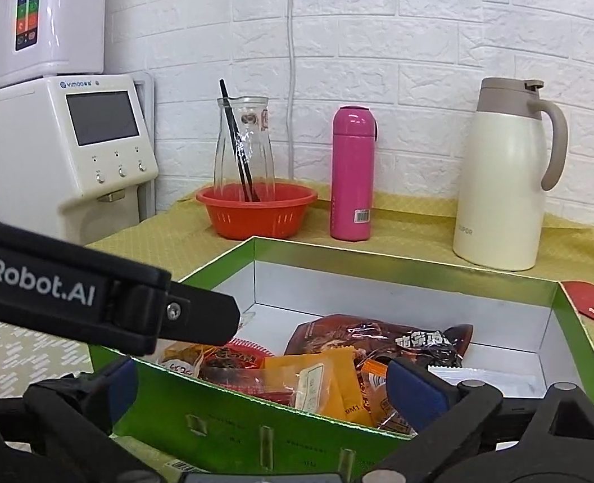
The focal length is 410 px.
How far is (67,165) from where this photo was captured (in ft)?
1.98

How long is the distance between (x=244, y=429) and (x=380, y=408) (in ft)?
0.24

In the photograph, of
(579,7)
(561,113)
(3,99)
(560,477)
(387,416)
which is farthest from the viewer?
(3,99)

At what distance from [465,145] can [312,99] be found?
266 mm

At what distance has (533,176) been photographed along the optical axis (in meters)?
0.49

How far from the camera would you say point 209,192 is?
66.5 cm

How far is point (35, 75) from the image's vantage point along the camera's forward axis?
24.01 inches

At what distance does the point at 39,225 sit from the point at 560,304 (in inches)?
30.93

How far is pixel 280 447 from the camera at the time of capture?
0.17 m

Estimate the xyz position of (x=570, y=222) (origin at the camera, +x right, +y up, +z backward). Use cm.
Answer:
(44.7, 3.5, -58.0)

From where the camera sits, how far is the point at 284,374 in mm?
235

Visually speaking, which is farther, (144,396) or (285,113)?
(285,113)

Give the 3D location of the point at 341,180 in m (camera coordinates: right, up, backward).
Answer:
(0.067, 0.091, -0.617)

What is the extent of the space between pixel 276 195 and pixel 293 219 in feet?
0.34

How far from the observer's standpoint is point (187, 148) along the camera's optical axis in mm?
794

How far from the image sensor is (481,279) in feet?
1.05

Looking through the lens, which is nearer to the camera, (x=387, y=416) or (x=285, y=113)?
(x=387, y=416)
